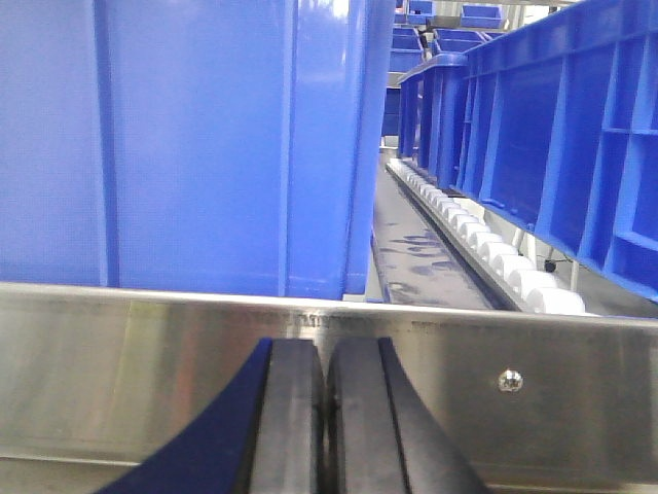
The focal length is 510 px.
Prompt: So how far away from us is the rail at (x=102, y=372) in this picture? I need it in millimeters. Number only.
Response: 209

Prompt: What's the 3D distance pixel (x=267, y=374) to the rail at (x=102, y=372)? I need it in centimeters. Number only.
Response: 14.4

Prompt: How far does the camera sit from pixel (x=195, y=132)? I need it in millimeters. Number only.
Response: 194

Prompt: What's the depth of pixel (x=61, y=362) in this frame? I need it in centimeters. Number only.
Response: 20.9

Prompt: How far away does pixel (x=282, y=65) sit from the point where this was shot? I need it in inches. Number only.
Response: 7.3

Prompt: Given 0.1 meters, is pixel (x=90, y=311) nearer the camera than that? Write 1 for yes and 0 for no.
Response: 0

